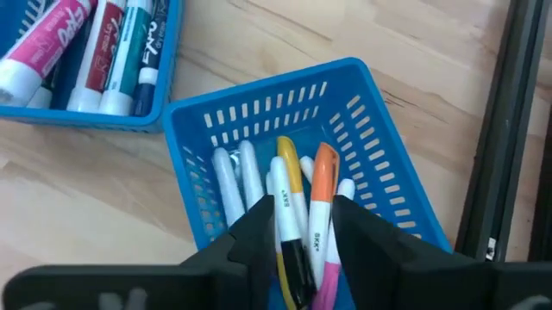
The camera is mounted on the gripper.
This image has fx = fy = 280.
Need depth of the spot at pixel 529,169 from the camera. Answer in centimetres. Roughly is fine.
Approximately 22 cm.

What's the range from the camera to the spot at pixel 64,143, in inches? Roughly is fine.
Approximately 7 in.

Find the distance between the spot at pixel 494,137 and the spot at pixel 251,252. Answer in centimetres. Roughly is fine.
Approximately 22 cm.

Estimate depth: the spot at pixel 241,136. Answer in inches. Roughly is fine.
Approximately 7 in.

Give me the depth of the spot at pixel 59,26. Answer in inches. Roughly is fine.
Approximately 6 in.

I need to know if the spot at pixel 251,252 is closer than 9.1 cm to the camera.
Yes.

